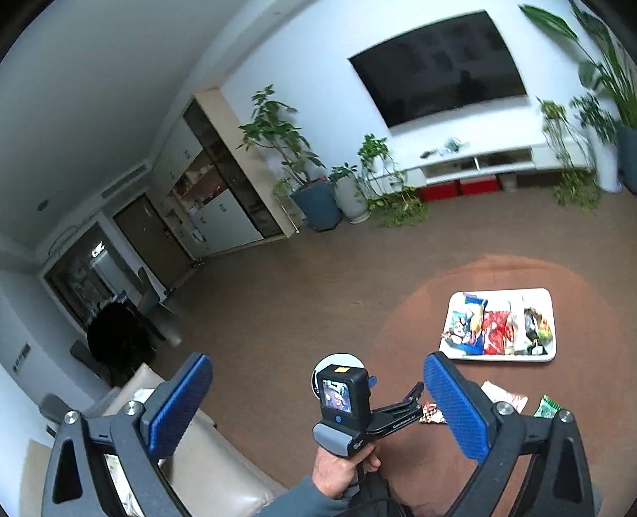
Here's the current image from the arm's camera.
[request] Nearer to camera: the tray at (450, 338), or the spot at pixel (300, 197)?
(a) the tray at (450, 338) (b) the spot at pixel (300, 197)
[reply] a
[request] Distance of the spot at pixel (245, 160) from the lens?
(a) 3.02m (b) 1.72m
[reply] a
[request] I'd like the distance from the camera to the beige sofa at (216, 471).
(a) 2.55m (b) 0.86m (c) 0.50m (d) 1.48m
[reply] c
[request] Please estimate how far the spot at pixel (245, 160) lies from the beige sofa at (216, 471).
(a) 3.20m (b) 1.84m (c) 1.05m (d) 0.60m
[reply] a
